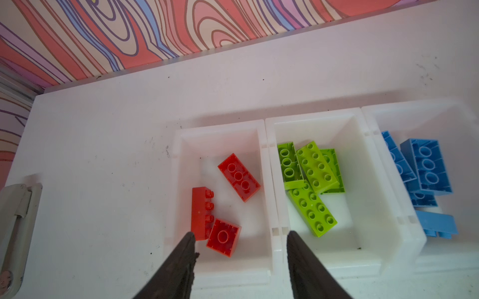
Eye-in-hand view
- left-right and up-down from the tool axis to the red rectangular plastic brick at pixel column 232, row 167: left 1 cm and down 5 cm
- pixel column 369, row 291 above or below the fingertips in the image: below
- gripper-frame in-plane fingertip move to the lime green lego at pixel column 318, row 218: right 10 cm and down 9 cm
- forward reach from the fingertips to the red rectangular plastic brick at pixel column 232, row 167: 15 cm
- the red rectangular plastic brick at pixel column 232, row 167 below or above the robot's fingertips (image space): above
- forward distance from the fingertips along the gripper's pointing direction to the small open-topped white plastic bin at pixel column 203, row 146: 16 cm
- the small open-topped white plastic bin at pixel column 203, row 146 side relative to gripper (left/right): left
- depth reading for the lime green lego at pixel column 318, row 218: 22 cm
